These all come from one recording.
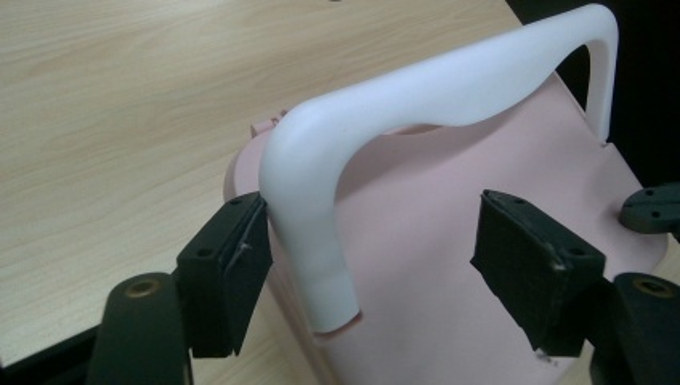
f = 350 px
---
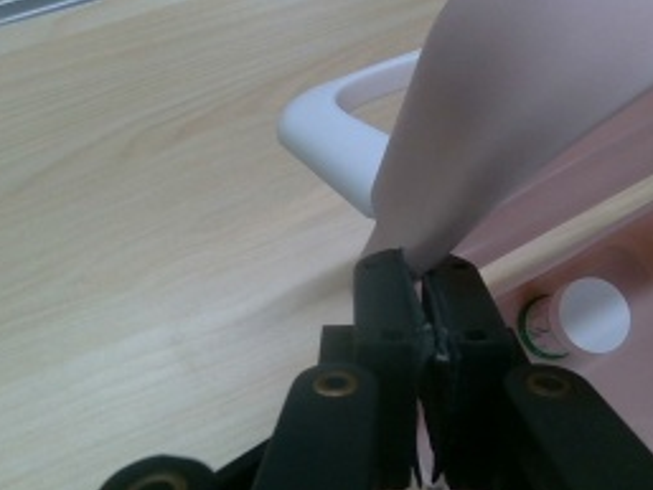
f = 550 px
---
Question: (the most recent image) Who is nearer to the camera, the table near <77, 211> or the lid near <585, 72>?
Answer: The lid is nearer the lens.

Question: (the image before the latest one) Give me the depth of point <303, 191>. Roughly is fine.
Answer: 0.09 metres from the camera.

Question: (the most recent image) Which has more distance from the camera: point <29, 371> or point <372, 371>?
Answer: The farther one is point <29, 371>.

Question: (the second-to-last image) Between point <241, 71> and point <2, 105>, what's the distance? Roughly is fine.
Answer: My estimate is 0.17 metres.

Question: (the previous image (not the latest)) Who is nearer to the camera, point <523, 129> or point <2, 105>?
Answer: Point <523, 129> is closer.

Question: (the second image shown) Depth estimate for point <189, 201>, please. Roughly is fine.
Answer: Point <189, 201> sits about 0.34 metres away.

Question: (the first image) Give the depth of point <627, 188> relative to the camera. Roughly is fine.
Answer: The depth is 0.19 metres.

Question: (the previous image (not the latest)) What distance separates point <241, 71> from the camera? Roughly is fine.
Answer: 0.31 metres.

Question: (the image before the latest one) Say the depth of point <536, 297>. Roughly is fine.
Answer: Roughly 0.07 metres from the viewpoint.

